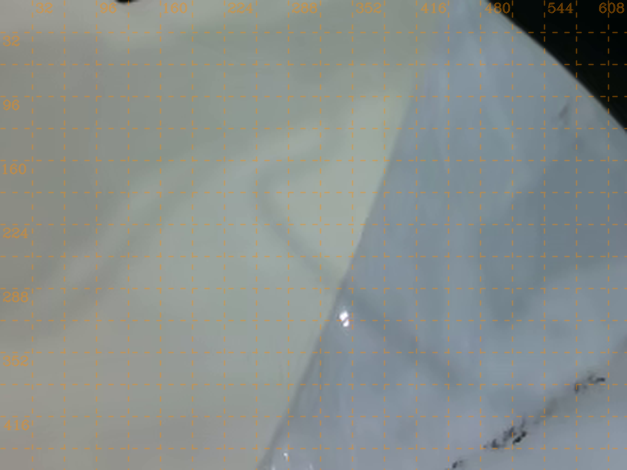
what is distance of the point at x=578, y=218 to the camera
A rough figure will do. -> approx. 30cm
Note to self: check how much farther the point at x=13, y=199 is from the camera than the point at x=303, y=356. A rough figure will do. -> approx. 7cm
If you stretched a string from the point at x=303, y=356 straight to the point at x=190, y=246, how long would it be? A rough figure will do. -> approx. 6cm
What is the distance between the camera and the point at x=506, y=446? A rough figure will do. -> approx. 29cm
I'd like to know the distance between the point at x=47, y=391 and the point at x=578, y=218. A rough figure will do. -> approx. 17cm
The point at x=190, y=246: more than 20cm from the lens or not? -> yes
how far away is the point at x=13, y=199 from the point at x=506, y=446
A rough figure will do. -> approx. 20cm
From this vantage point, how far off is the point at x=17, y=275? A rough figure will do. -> approx. 38cm
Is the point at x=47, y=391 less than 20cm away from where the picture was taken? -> no
